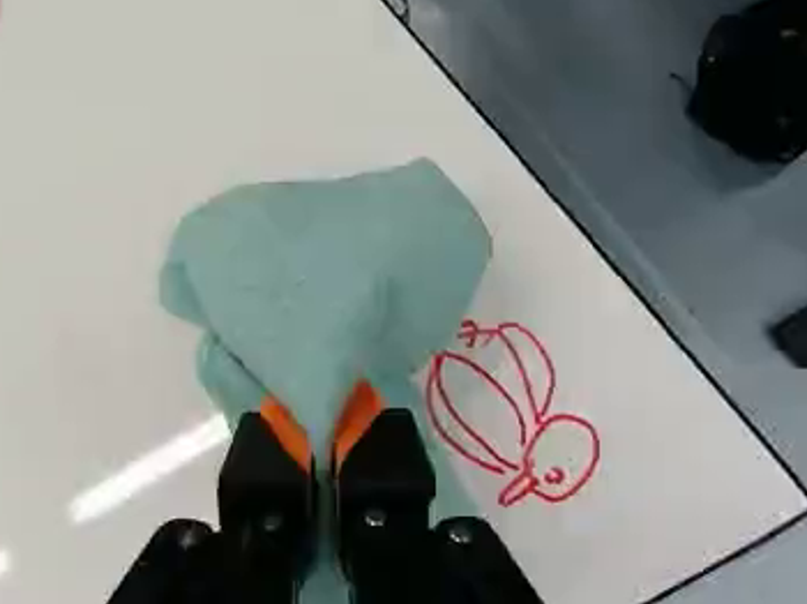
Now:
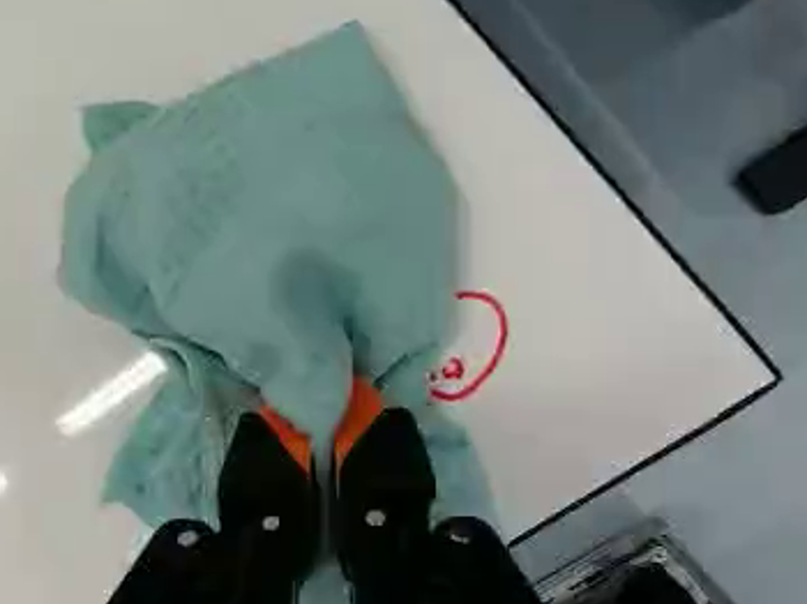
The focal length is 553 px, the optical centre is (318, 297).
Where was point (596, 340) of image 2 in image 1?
[670, 463]
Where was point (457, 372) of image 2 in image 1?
[558, 479]
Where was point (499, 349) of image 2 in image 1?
[591, 466]
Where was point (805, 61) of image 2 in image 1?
out of view
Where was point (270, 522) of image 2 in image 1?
moved
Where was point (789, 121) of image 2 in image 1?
out of view
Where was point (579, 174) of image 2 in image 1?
[655, 335]
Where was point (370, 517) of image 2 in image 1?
moved
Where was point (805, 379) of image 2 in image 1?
out of view
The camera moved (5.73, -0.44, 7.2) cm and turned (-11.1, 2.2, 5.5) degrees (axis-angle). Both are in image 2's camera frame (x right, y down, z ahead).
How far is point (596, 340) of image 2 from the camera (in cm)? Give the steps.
In image 1: (670, 463)
Lens distortion: small
Corrected for the turn = (670, 463) rotated by (11.1, -2.2, -5.5) degrees = (639, 318)
Disparity in x = 639 - 596 = 43 px
Pixels from centre = 639 - 318 = 321 px
Depth = (focal length * move right - pixels from centre * move ahead) / disparity = (553 * 5.73 - 321 * 7.2) / 43 = (3168.69 - 2311.2) / 43 = 857.49 / 43 = 19.9 cm
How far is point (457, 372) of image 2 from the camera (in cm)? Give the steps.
In image 1: (558, 479)
Lens distortion: small
Corrected for the turn = (558, 479) rotated by (11.1, -2.2, -5.5) degrees = (535, 343)
Disparity in x = 535 - 457 = 78 px
Pixels from centre = 535 - 318 = 217 px
Depth = (focal length * move right - pixels from centre * move ahead) / disparity = (553 * 5.73 - 217 * 7.2) / 78 = (3168.69 - 1562.4) / 78 = 1606.29 / 78 = 20.6 cm
